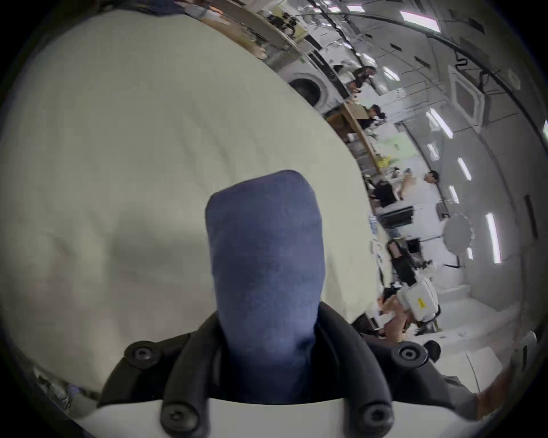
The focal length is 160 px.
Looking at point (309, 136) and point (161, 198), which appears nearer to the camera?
point (161, 198)

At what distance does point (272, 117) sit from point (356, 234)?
576mm

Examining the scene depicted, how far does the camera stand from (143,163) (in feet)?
0.49

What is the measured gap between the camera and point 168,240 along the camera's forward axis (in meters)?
0.16

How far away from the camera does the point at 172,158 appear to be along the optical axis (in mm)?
181

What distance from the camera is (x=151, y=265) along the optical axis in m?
0.14

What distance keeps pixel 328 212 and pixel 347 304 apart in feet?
1.01

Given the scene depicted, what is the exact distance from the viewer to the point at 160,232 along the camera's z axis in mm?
155

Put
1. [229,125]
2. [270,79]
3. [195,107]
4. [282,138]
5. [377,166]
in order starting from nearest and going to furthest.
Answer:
1. [195,107]
2. [229,125]
3. [282,138]
4. [270,79]
5. [377,166]

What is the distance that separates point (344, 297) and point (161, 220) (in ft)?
1.69

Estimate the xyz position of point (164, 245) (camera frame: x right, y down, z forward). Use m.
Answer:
(-0.123, 0.029, 0.156)

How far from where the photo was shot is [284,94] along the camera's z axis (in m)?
0.57

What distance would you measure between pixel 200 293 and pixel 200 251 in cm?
5.3

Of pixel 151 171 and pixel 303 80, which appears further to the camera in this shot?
pixel 303 80

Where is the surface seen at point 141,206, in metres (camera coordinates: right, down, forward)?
(-0.148, -0.014, 0.143)

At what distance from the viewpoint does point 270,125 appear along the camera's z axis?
1.270 ft

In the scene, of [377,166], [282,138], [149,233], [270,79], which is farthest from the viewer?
[377,166]

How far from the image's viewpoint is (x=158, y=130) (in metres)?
0.17

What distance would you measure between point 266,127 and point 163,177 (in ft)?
0.97

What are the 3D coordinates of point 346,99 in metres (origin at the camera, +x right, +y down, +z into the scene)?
(0.673, -1.121, 1.142)

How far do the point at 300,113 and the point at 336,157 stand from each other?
31.5cm

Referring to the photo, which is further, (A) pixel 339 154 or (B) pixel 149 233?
(A) pixel 339 154

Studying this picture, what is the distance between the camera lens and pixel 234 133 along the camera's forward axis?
10.91 inches
